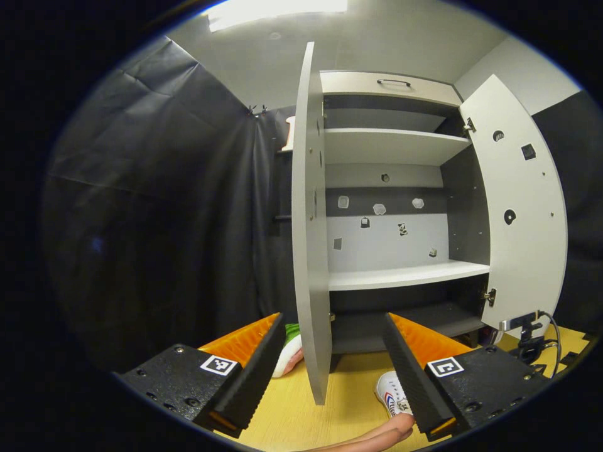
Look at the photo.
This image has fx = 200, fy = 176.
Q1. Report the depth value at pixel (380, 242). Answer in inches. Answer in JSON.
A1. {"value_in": 26.6}

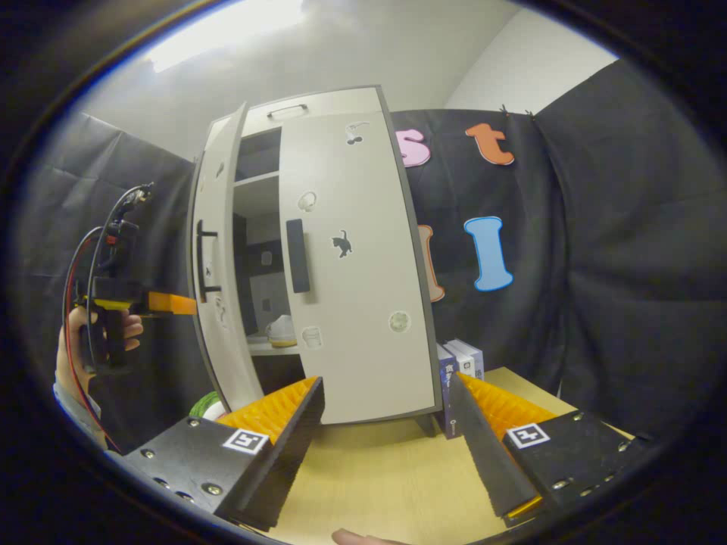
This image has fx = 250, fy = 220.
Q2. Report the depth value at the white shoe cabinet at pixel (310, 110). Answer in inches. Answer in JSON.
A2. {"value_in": 20.9}

